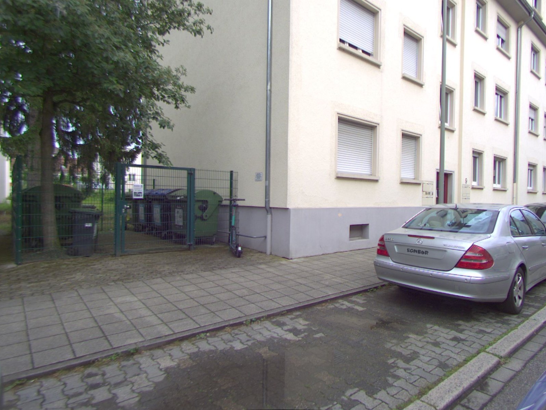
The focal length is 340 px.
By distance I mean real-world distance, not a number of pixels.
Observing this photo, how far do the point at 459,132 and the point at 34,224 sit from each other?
45.3ft

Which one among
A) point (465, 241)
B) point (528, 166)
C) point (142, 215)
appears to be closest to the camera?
point (465, 241)

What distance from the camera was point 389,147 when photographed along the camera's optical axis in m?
9.73

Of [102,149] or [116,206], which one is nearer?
[116,206]

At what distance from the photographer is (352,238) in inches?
348

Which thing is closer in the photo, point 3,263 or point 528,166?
point 3,263

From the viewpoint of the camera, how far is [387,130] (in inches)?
380

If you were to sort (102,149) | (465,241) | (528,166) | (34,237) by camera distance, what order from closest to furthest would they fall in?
(465,241), (34,237), (102,149), (528,166)

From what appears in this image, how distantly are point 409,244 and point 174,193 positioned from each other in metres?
6.58

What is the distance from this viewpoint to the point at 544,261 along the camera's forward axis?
5.07 m

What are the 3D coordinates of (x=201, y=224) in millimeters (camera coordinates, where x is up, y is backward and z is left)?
(-475, -8758, 1830)

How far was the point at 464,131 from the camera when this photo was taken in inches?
502

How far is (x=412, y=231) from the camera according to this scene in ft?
15.5

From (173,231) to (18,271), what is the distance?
381cm

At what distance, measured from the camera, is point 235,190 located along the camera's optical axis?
9106 millimetres

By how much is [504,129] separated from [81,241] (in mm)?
17385

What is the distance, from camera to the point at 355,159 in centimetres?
902

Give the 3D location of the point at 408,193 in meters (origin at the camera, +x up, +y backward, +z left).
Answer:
(0.35, -10.43, -4.24)

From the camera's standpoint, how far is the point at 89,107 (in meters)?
7.03

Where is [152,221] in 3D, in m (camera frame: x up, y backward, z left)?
(-0.50, -10.50, 3.66)

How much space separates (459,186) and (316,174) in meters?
7.93

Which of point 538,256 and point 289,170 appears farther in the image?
point 289,170

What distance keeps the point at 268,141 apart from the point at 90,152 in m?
13.6
